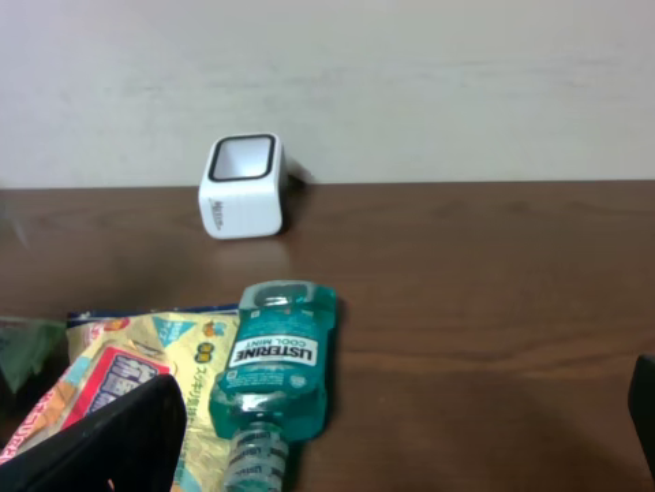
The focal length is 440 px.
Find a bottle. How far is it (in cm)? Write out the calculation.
Pixel: (266, 407)
Edge pixels: (215, 381), (325, 393)
Size in the image = √((325 - 215)² + (393 - 381)²) = 111 px
Actual size ≈ 6.7 cm
Distance from the camera = focal length · actual size / size in the image = 440 · 6.7 / 111 = 26.6 cm
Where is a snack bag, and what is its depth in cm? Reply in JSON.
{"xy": [127, 349], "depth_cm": 29.1}
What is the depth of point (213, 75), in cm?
56.2
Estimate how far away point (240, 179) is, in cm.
48.2
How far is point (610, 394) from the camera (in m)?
0.295
